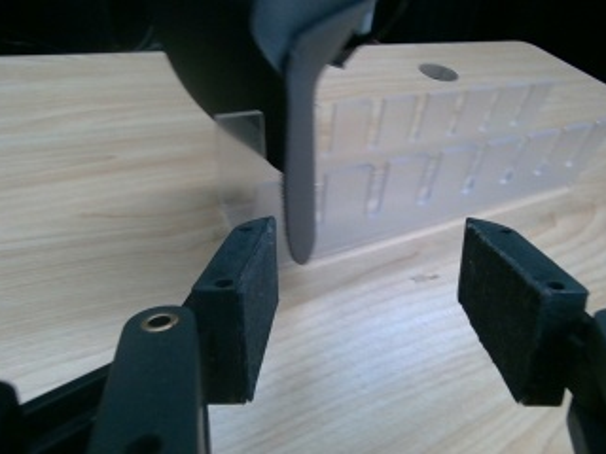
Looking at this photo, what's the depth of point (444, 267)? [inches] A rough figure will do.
10in

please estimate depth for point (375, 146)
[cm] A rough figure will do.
30cm

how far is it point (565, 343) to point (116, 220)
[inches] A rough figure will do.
10in

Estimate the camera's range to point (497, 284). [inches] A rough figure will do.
3in

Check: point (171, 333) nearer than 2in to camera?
Nope

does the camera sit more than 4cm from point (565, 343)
Yep

